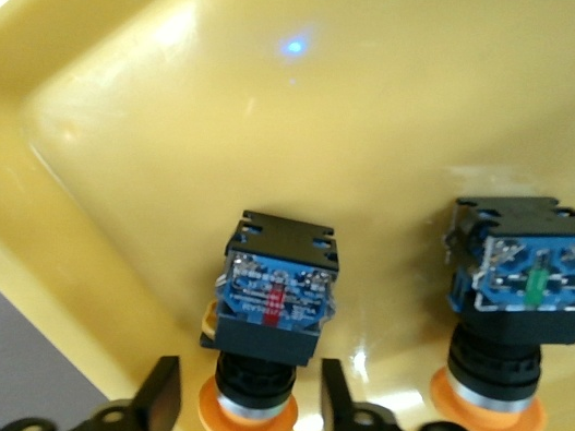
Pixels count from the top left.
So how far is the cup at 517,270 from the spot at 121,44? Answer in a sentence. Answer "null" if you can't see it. null
